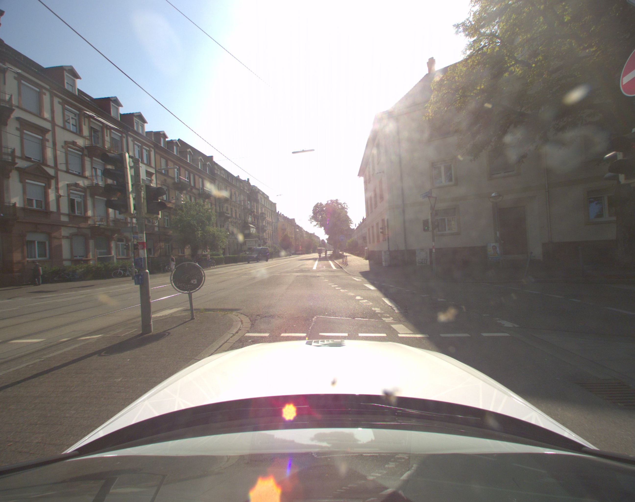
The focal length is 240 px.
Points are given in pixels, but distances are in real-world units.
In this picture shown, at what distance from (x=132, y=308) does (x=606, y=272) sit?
15.9 metres

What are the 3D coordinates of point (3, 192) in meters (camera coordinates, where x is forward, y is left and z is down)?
(16.18, 21.67, -3.83)

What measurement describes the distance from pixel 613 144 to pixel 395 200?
13.3 metres

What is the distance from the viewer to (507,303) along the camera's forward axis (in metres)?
5.68

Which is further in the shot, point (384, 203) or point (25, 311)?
point (384, 203)

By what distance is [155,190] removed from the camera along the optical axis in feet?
15.1

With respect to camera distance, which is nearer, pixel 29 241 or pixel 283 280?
pixel 283 280

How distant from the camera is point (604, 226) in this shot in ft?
37.4

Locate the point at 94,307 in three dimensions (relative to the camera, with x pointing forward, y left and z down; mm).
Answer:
(7686, 7358, 1850)

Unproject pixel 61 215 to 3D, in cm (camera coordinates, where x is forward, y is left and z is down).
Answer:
(1953, 2140, -273)

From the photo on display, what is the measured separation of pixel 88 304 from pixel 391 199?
52.8 ft

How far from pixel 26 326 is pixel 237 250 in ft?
159

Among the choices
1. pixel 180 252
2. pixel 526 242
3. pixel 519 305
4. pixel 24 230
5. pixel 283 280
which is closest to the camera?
pixel 519 305

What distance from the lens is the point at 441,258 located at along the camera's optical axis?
15037 millimetres

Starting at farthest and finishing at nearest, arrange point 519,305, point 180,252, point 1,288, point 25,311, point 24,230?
point 180,252 → point 24,230 → point 1,288 → point 25,311 → point 519,305

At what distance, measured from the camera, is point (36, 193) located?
1796 centimetres

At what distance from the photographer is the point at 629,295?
5726 millimetres

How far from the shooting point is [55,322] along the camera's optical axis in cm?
588

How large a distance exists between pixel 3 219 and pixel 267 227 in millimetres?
62619

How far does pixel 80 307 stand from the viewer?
308 inches

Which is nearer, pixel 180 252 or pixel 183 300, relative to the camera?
pixel 183 300

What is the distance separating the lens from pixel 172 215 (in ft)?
97.3

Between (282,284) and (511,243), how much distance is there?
1344 cm
